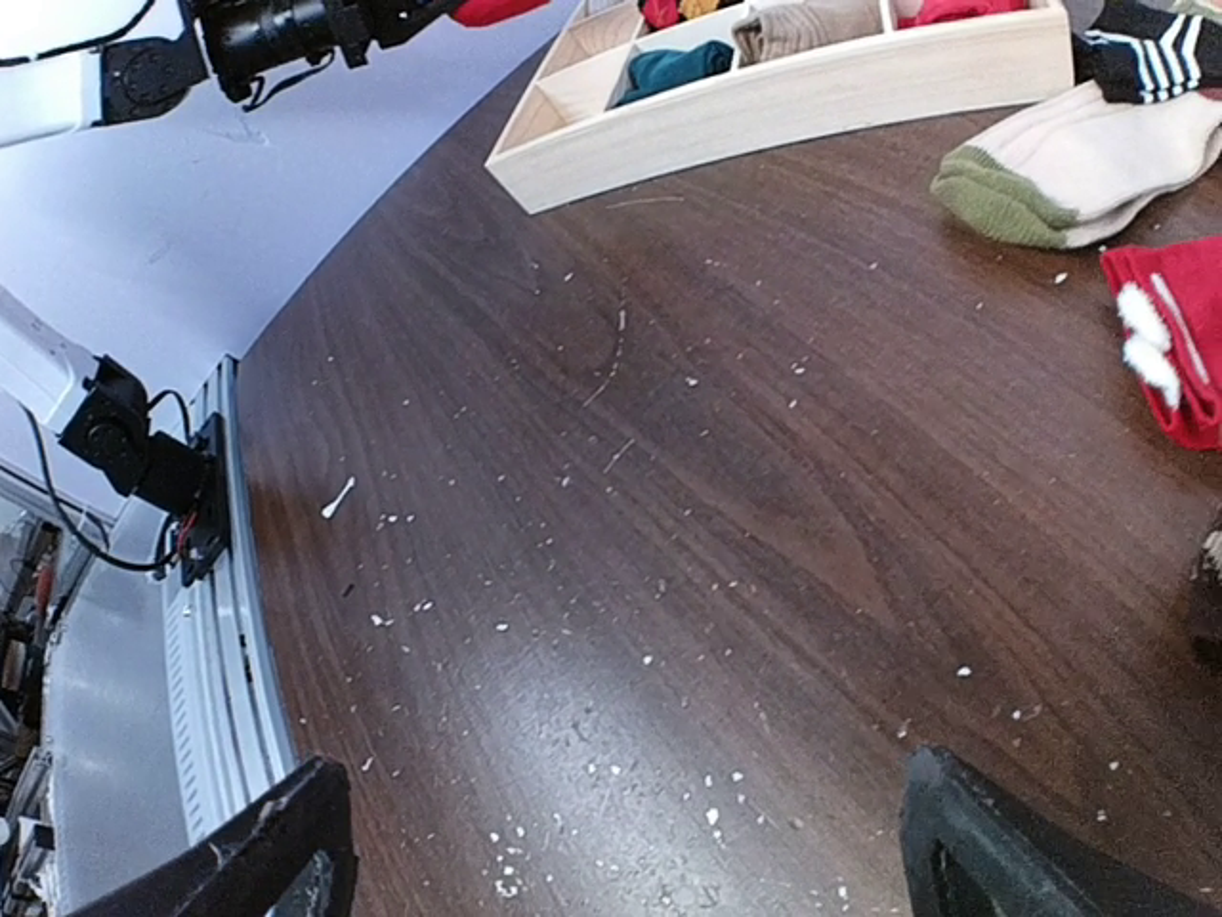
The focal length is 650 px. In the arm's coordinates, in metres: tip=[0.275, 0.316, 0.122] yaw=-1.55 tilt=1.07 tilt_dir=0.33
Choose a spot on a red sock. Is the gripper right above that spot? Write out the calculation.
Red sock: at (1165, 287)
Going straight down, the gripper lands at: (809, 805)
Gap right in the picture ≈ 0.162 m
Gap up in the picture ≈ 0.128 m
Picture right, in the arm's axes = (cos(yaw), sin(yaw)) = (cos(-1.55), sin(-1.55)) = (0.021, -1.000)
Picture up, in the arm's axes = (-sin(yaw), cos(yaw)) = (1.000, 0.021)
Move = gap right × picture right + gap up × picture up = 0.162 × (0.021, -1.000) + 0.128 × (1.000, 0.021) = (0.131, -0.159) m
Goal = tip + move = (0.275, 0.316) + (0.131, -0.159) = (0.406, 0.157) m
Distance to move = √(0.131² + (-0.159)²) = 0.206 m
Lined up (within 0.02 m)? 0.206 ≥ 0.02, so no
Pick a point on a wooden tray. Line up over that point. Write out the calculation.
Wooden tray: at (566, 148)
Going straight down, the gripper lands at: (809, 805)
Gap right in the picture ≈ -0.069 m
Gap up in the picture ≈ 0.340 m
Picture right, in the arm's axes = (cos(yaw), sin(yaw)) = (cos(-1.55), sin(-1.55)) = (0.021, -1.000)
Picture up, in the arm's axes = (-sin(yaw), cos(yaw)) = (1.000, 0.021)
Move = gap right × picture right + gap up × picture up = -0.069 × (0.021, -1.000) + 0.340 × (1.000, 0.021) = (0.339, 0.076) m
Goal = tip + move = (0.275, 0.316) + (0.339, 0.076) = (0.614, 0.392) m
Distance to move = √(0.339² + 0.076²) = 0.347 m
Lined up already (within 0.02 m)? 0.347 ≥ 0.02, so no
